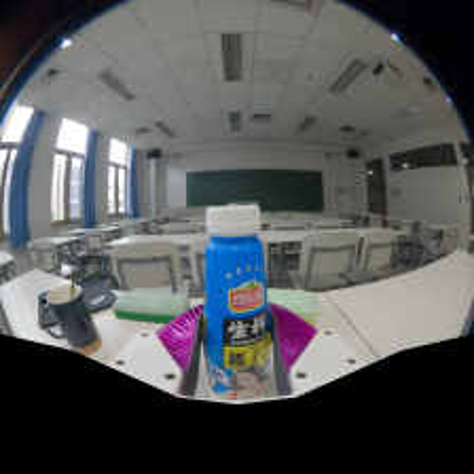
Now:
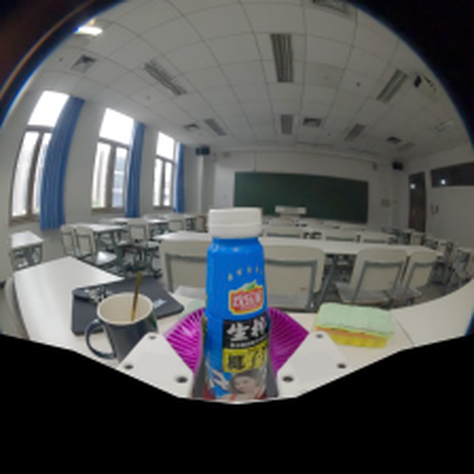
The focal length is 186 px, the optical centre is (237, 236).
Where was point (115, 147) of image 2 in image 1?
[70, 157]
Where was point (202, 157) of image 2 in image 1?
[153, 160]
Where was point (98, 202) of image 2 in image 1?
[58, 214]
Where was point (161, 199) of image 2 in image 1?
[116, 207]
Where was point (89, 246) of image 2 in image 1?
[52, 260]
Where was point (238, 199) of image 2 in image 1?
[190, 200]
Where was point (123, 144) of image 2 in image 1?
[78, 154]
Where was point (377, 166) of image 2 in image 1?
[331, 155]
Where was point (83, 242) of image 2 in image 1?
[47, 256]
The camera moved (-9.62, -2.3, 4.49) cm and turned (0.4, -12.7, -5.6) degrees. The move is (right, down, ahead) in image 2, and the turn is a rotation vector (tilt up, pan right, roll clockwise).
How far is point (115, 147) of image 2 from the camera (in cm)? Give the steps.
In image 1: (70, 157)
Lens distortion: too large to triangulate
Depth ≈ 319.4 cm
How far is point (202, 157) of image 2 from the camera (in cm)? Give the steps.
In image 1: (153, 160)
Lens distortion: too large to triangulate
Depth ≈ 597.1 cm
